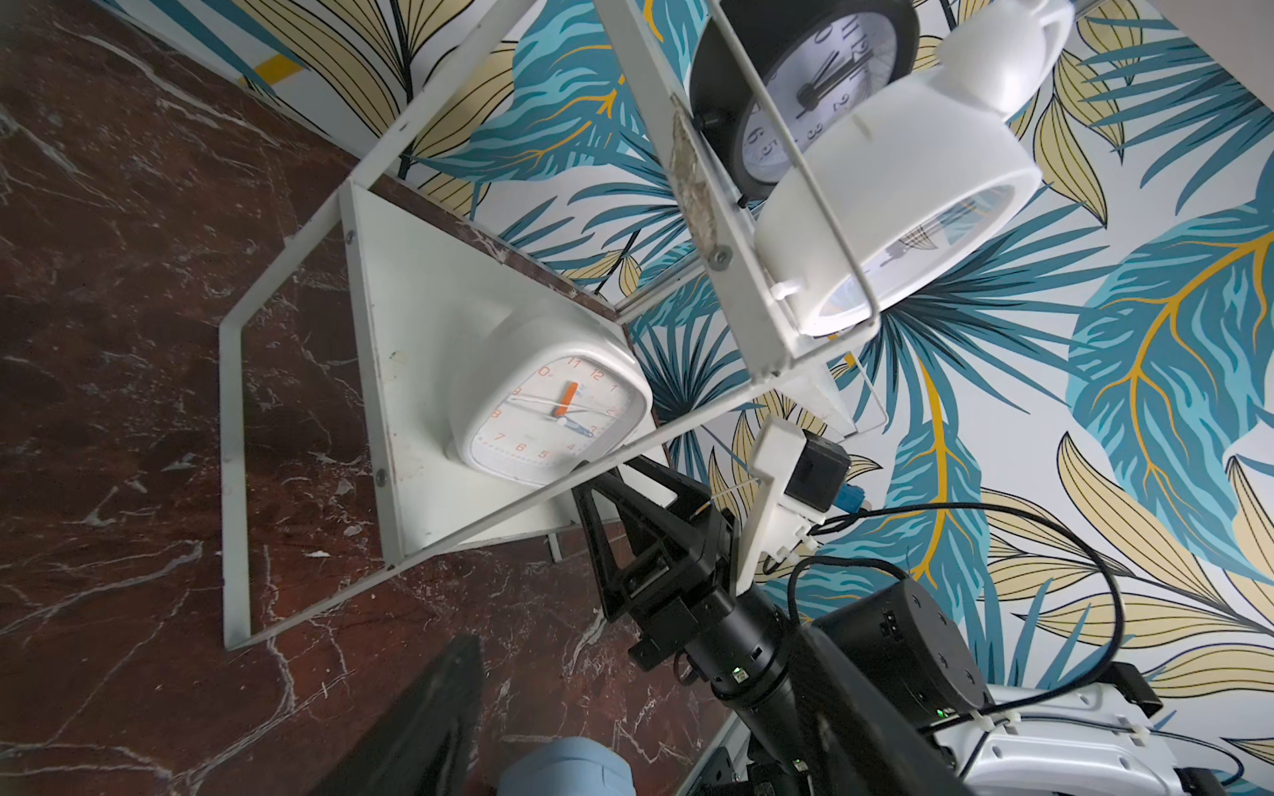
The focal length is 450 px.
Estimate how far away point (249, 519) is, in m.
0.28
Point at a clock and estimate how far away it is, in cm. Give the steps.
Position in the image: (551, 393)
Edge pixels: (480, 471), (610, 331)
Apparent size = √((610 - 480)² + (471 - 331)²) = 191 px
True size ≈ 9.6 cm
Distance from the camera = focal length × true size / apparent size = 450 × 9.6 / 191 = 22.6 cm
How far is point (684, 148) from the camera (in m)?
0.14
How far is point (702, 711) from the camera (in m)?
0.61
